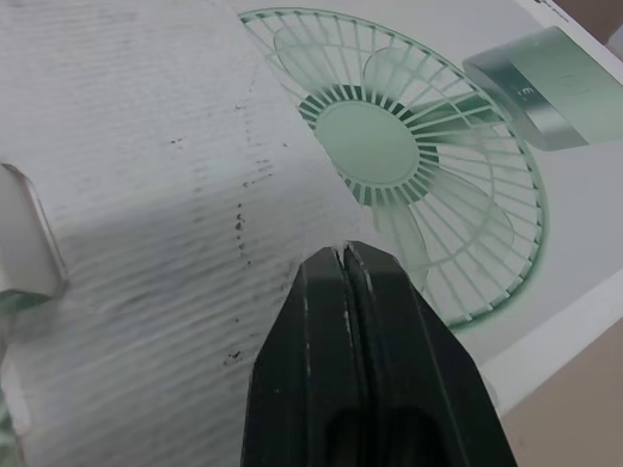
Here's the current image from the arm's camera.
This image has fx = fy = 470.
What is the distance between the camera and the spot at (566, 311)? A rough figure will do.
Estimated at 0.12 m.
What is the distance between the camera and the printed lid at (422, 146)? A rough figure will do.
Estimated at 0.13 m.
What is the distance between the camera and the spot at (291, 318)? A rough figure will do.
Estimated at 0.08 m.
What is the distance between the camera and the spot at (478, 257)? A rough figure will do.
Estimated at 0.12 m.
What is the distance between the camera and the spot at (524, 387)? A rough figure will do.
Estimated at 0.10 m.
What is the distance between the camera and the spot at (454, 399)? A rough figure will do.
Estimated at 0.06 m.
